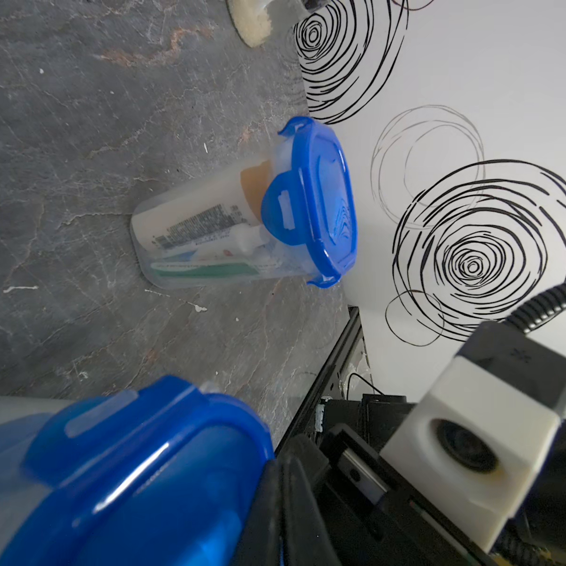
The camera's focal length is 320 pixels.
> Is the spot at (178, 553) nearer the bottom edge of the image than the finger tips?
Yes.
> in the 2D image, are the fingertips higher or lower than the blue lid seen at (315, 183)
The fingertips are lower in the 2D image.
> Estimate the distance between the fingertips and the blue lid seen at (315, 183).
12.1 cm in a straight line.
